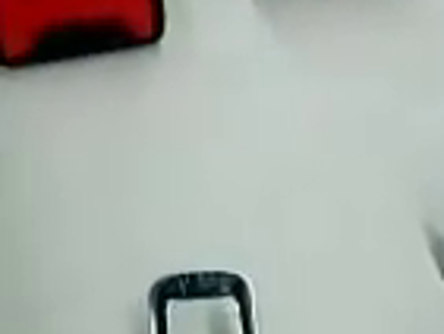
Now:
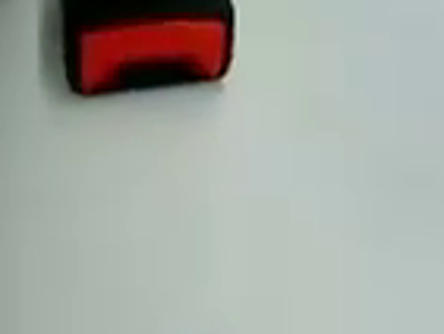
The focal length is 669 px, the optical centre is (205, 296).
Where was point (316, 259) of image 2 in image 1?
out of view
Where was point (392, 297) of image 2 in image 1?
out of view
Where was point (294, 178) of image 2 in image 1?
out of view
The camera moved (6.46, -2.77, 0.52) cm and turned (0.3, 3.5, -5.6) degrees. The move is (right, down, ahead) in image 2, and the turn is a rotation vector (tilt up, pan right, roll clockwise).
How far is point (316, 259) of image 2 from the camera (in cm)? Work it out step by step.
In image 1: out of view, so can't triangulate
Depth by eye ≈ 18.1 cm
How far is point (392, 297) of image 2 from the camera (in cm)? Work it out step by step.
In image 1: out of view, so can't triangulate
Depth by eye ≈ 17.9 cm
